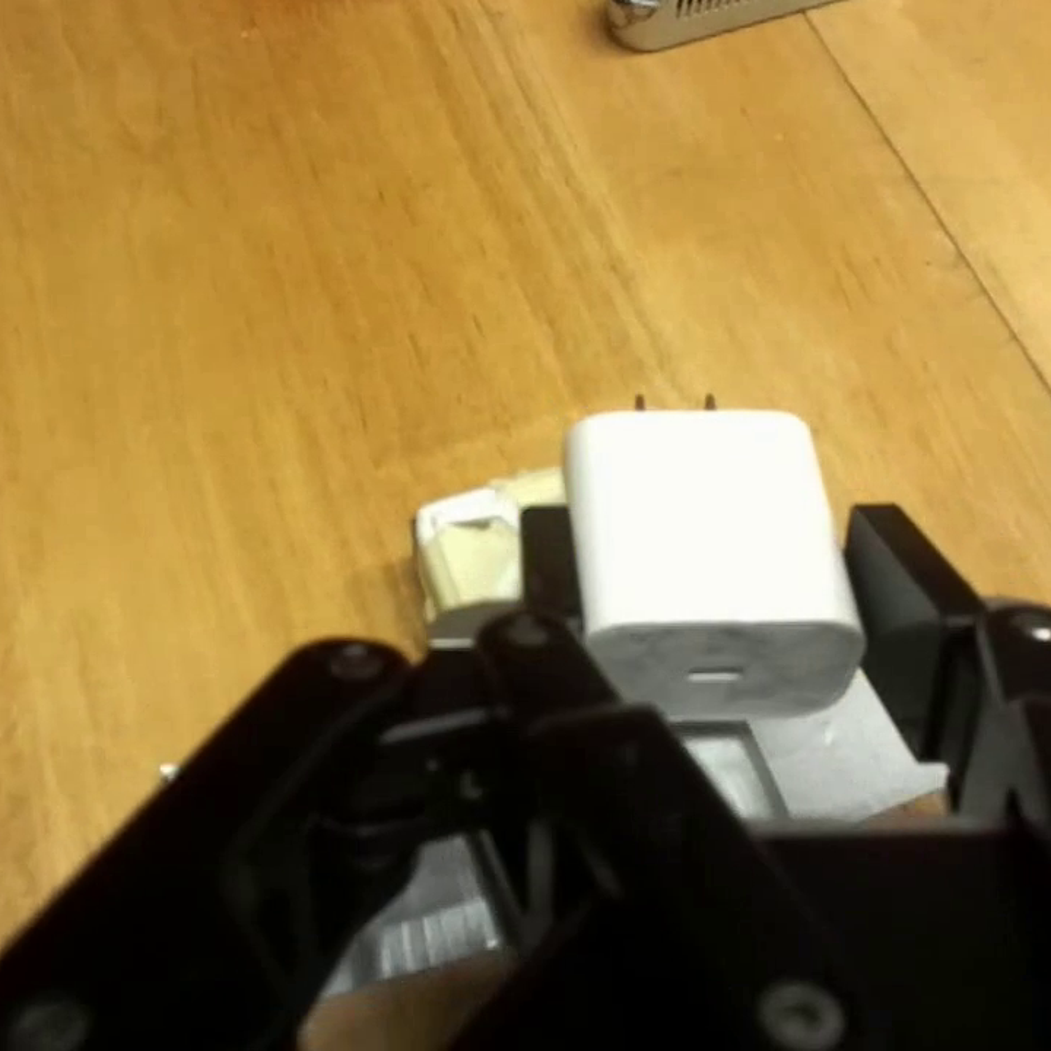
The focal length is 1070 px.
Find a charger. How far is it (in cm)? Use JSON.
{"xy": [726, 640], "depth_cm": 15.5}
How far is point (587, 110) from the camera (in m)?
0.293
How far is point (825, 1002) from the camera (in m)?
0.067
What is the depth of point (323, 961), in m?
0.098
